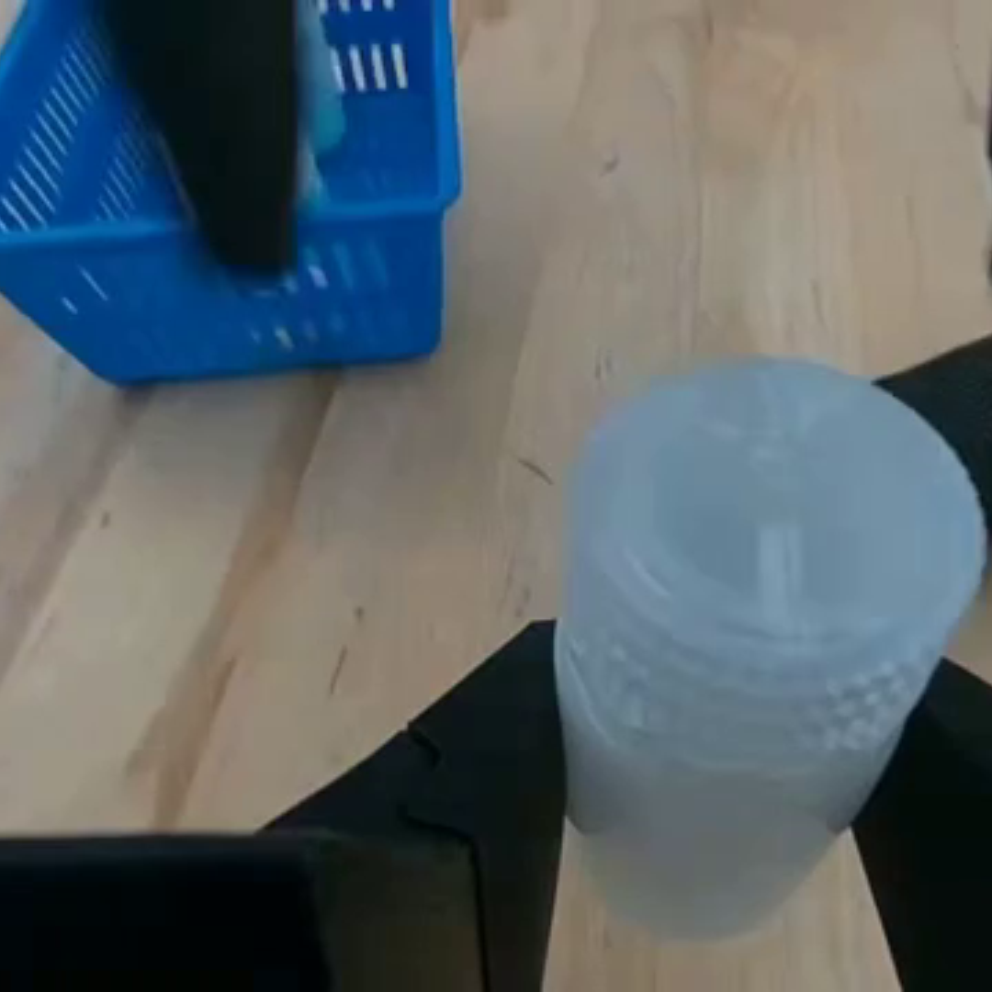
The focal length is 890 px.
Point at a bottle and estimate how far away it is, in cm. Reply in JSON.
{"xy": [775, 538], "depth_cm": 6.6}
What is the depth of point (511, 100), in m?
0.32
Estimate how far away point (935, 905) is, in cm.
7.6
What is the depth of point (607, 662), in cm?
7.0
